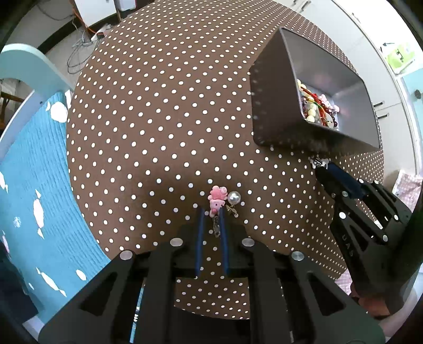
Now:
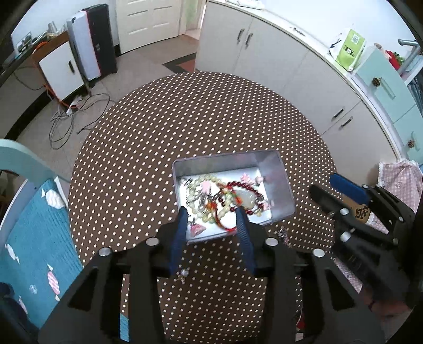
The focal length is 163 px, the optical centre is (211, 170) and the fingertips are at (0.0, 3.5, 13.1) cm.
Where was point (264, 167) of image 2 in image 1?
[341, 99]
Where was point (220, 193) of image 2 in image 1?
[304, 99]
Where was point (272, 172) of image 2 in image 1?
[353, 105]
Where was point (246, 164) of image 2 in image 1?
[323, 88]
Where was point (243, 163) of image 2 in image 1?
[321, 85]
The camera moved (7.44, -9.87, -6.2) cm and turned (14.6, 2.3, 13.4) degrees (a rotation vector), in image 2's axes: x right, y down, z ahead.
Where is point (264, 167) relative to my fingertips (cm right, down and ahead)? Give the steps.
Same point in image 1: (341, 99)
Lens distortion: too large to triangulate
Estimated depth ≈ 25.5 cm
Right of the camera ≈ 8.5 cm
Down from the camera ≈ -0.4 cm
From the fingertips = (right, down, depth) - fingertips = (8.5, -0.4, 25.5) - (0.0, 3.5, 13.1) = (8.5, -3.9, 12.4) cm
Would the fingertips close on that exact spot? no
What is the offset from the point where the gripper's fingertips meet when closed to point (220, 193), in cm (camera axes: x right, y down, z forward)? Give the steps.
Same point in image 1: (304, 99)
Lens distortion: too large to triangulate
Estimated depth ≈ 23.6 cm
Right of the camera = (x - centre x) × depth / focal length = (220 - 211) × 23.6 / 163 = 1.3 cm
Down from the camera = (y - centre y) × depth / focal length = (193 - 170) × 23.6 / 163 = 3.3 cm
From the fingertips = (right, down, depth) - fingertips = (1.3, 3.3, 23.6) - (0.0, 3.5, 13.1) = (1.3, -0.2, 10.5) cm
Would the fingertips close on that exact spot? no
